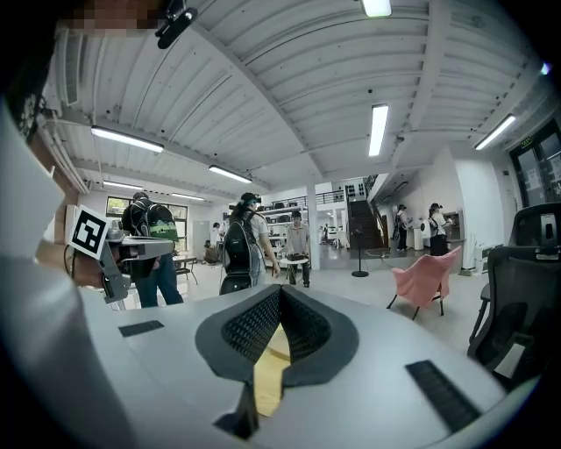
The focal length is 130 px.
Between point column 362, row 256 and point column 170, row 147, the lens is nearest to point column 170, row 147.
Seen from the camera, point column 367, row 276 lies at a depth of 262 centimeters.
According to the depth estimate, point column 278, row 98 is 141 centimeters from the camera.
